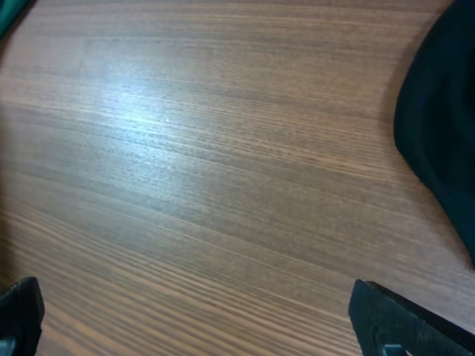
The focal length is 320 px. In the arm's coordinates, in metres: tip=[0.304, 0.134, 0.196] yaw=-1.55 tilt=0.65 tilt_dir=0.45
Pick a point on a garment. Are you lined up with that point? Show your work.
Garment: at (458, 120)
Going straight down, the gripper lands at: (274, 249)
Error right in the picture ≈ 0.134 m
Error up in the picture ≈ 0.094 m
Picture right, in the arm's axes = (cos(yaw), sin(yaw)) = (cos(-1.55), sin(-1.55)) = (0.021, -1.000)
Picture up, in the arm's axes = (-sin(yaw), cos(yaw)) = (1.000, 0.021)
Move = error right * picture right + error up * picture up = 0.134 * (0.021, -1.000) + 0.094 * (1.000, 0.021) = (0.097, -0.132) m
Goal = tip + move = (0.304, 0.134) + (0.097, -0.132) = (0.401, 0.002) m
Distance to move = sqrt(0.097^2 + (-0.132)^2) = 0.164 m
Lined up (within 0.02 m)? 0.164 >= 0.02, so no
